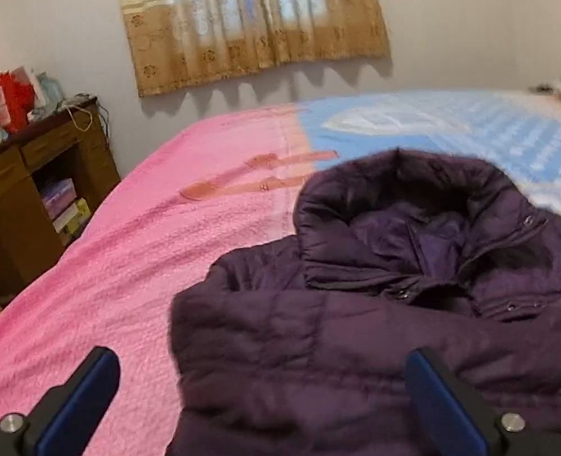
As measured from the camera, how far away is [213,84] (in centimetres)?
183.2

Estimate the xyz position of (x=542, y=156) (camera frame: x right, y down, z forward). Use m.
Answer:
(0.491, -0.141, 0.494)

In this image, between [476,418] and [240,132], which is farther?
[240,132]

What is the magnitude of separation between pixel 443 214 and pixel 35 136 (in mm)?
1703

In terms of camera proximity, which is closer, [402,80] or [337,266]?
[337,266]

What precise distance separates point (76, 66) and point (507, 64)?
8.870 ft

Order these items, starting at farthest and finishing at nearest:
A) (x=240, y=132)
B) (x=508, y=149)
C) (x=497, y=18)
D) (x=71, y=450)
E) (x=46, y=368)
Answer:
(x=497, y=18) → (x=240, y=132) → (x=508, y=149) → (x=46, y=368) → (x=71, y=450)

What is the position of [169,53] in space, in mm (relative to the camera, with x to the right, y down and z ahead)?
(-606, -991, 1681)

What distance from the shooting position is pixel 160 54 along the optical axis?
1.680m

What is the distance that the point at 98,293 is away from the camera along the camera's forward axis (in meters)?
0.321

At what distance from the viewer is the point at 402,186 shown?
368 millimetres

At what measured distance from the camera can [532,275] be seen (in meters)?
0.234

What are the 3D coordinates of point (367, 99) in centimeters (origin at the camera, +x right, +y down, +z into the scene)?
(28.2, -41.5, 103.0)

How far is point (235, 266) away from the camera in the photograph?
0.289 m

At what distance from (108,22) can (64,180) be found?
38.78 inches

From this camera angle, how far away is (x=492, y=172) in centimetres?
29.0

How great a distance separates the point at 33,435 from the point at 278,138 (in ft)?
2.446

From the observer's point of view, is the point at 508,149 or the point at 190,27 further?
the point at 190,27

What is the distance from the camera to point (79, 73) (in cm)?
172.7

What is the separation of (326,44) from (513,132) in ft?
4.387

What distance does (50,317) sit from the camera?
0.294 metres

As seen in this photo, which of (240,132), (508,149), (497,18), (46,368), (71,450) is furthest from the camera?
(497,18)

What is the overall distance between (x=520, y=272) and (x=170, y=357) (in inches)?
11.98
